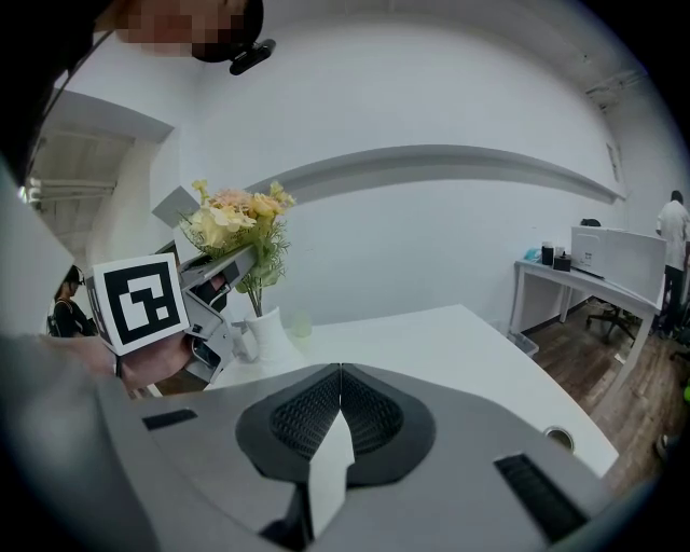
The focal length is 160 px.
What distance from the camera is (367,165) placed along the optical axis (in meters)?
0.812

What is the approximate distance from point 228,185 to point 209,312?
1.039 meters

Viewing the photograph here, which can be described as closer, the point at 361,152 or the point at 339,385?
the point at 339,385

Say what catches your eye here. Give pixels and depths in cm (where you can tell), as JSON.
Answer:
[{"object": "bouquet", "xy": [238, 221], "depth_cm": 16.8}, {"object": "small white vase", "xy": [261, 329]}]

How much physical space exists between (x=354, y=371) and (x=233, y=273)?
6.34 inches

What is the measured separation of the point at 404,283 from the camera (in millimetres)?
978

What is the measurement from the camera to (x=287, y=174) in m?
0.765

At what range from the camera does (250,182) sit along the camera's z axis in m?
0.763

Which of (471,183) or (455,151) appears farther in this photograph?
(471,183)

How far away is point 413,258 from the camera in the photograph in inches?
36.74

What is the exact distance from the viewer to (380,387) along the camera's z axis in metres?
0.075

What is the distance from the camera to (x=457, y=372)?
27.6cm

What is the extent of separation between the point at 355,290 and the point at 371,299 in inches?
4.64

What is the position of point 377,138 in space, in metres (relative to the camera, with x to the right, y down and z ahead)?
(0.173, -0.717, 0.660)

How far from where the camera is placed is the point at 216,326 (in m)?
0.134

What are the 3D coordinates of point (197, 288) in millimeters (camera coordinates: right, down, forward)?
(-142, 7, 128)

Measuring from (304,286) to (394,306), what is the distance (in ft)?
1.949
